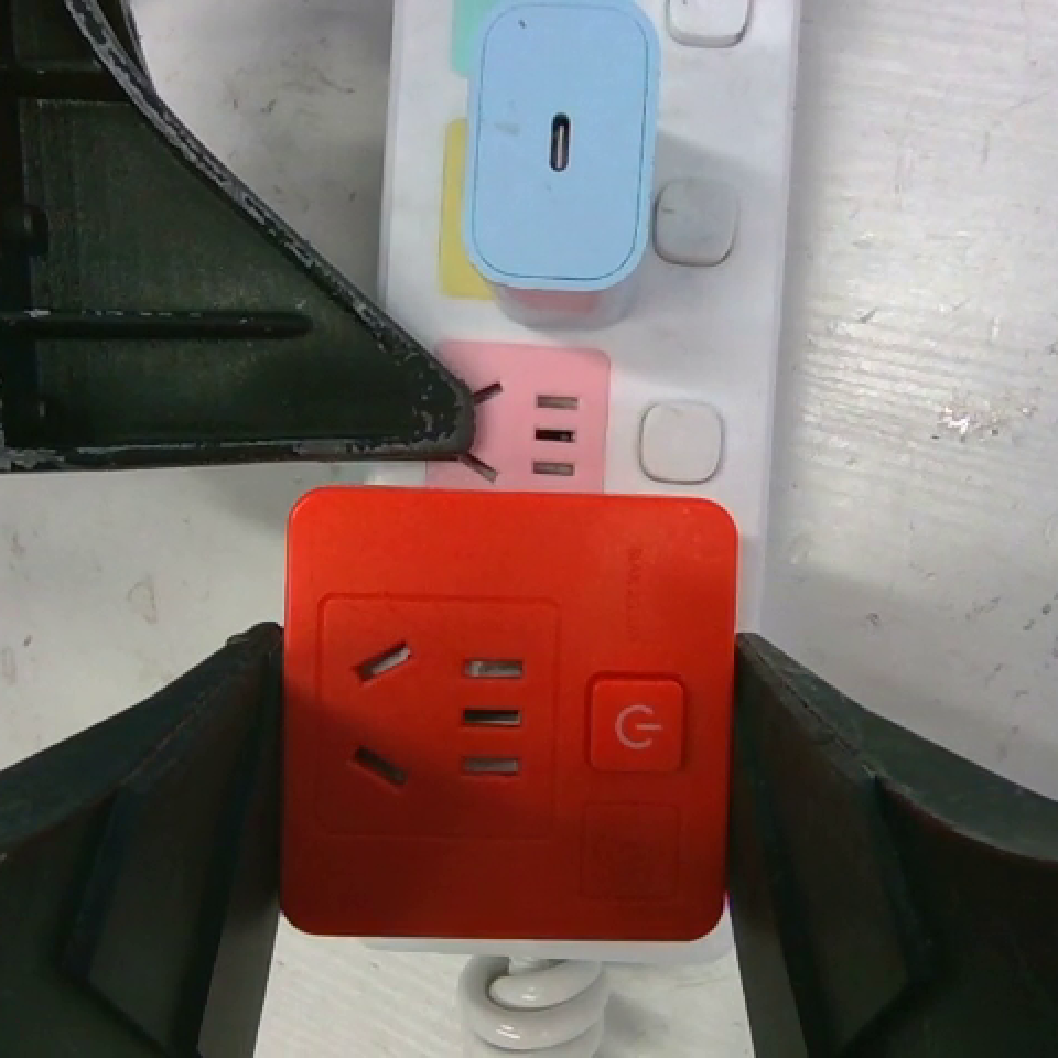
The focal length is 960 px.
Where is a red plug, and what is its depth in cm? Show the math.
Location: (508, 618)
Opposite edges: (501, 937), (514, 495)
Size in the image = √((514 − 501)² + (937 − 495)²) = 442 px
Real size ≈ 5.7 cm
Distance = focal length × real size / size in the image = 960 × 5.7 / 442 = 12.4 cm
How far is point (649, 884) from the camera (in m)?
0.12
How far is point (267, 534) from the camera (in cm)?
26.1
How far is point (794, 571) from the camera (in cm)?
20.8
